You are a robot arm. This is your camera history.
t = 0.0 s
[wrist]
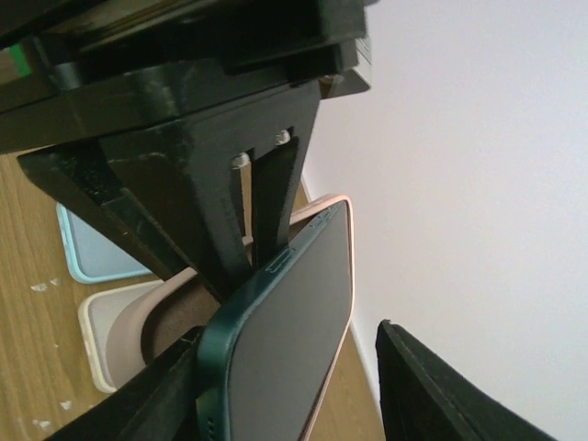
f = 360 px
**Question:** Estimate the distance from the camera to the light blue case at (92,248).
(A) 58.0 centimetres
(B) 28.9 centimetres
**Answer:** (B) 28.9 centimetres

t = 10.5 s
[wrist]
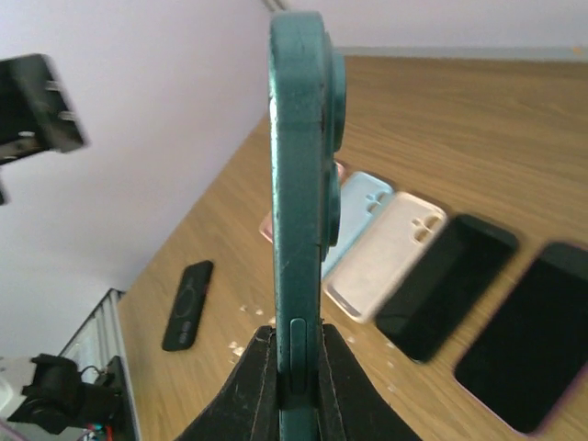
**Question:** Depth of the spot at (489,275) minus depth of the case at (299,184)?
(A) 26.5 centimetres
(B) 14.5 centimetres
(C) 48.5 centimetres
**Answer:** (A) 26.5 centimetres

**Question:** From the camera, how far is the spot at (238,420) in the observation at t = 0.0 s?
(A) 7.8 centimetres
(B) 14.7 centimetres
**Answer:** (A) 7.8 centimetres

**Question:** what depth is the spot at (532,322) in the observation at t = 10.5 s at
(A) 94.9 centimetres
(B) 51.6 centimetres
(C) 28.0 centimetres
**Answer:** (C) 28.0 centimetres

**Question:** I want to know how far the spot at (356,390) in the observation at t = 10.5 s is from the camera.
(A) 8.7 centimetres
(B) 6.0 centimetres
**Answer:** (B) 6.0 centimetres

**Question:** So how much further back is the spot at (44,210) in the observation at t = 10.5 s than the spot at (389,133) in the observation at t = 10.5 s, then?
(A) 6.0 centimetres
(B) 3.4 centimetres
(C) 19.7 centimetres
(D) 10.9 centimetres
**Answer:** (C) 19.7 centimetres

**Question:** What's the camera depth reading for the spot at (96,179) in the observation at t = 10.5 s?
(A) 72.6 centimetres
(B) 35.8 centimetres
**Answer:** (A) 72.6 centimetres

